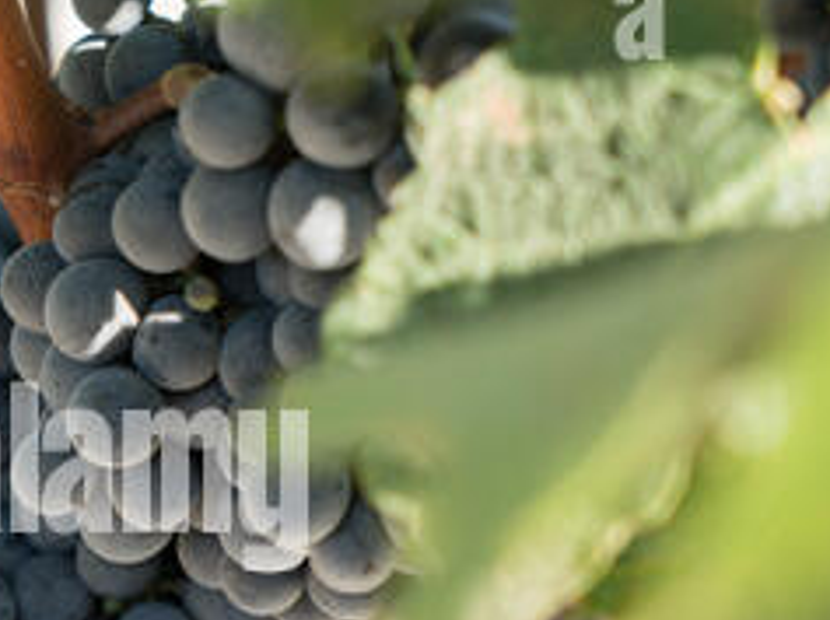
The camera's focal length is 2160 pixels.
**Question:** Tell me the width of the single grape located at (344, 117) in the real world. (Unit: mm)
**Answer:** roughly 13 mm

